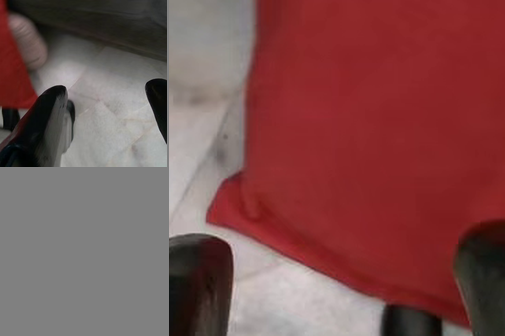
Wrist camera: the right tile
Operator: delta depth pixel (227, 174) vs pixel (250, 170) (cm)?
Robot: Approximately 14.1 cm
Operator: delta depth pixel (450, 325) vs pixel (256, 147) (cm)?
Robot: Approximately 13.6 cm
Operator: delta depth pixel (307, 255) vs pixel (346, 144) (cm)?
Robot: Approximately 18.8 cm
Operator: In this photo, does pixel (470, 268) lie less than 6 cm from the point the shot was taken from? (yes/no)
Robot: No
